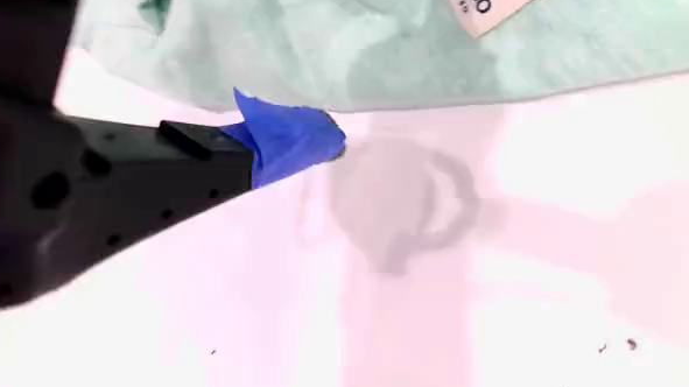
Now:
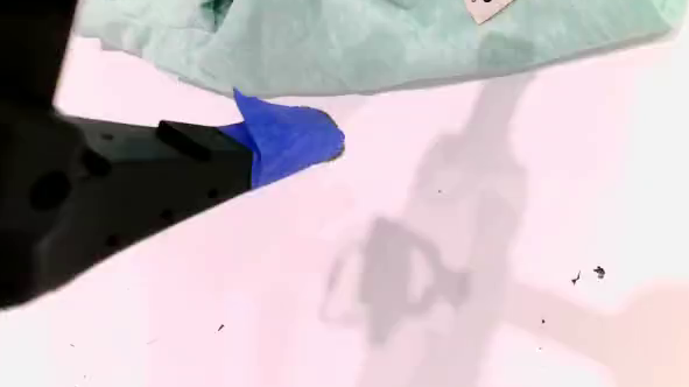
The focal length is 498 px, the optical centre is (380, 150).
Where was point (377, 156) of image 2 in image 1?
[371, 188]
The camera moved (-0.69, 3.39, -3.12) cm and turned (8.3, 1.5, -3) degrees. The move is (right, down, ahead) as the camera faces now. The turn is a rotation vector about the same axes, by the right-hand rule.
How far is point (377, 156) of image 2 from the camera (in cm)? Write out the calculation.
In image 1: (371, 188)
Lens distortion: small
Corrected for the turn = (371, 188) rotated by (-8.3, -1.5, 3) degrees = (354, 261)
Parallax in y = 261 - 156 = 105 px
Pixels from centre = 261 - 150 = 111 px
Depth = (focal length * move down - pixels from centre * move ahead) / parallax = (498 * 3.39 - 111 * (-3.12)) / 105 = (1688.22 - (-346.32)) / 105 = 2034.54 / 105 = 19.4 cm
